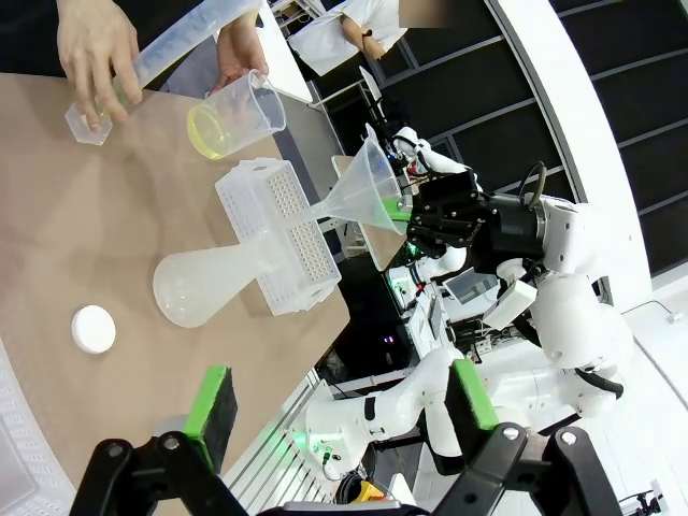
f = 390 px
### What's the as-the-crow-flies distance from the surface at 406,95 to the surface at 195,353? (in m) Roughly is fine.
4.5 metres

### Please determine how far apart the surface at 73,395 and the surface at 474,160 are. (in m) Roughly is fine.
4.6 metres

### What's the length of the vector from the surface at 469,23 to the surface at 398,455? (in m) Roughly is fine.
4.8 metres

### How far away from the viewer does the surface at 398,455 sit? (in m) Roughly is fine.
3.3 metres

### What is the depth value of the surface at 73,395? (in m) Roughly is fine.
0.3 metres

### Checking: how far is the surface at 474,160 from my camera right now? (in m) Roughly is fine.
4.3 metres

### From this vantage point, how far off is the surface at 406,95? (in m) Roughly is fine.
4.3 metres

### Next: the surface at 195,353 or the surface at 469,23, which is closer to the camera?
the surface at 195,353

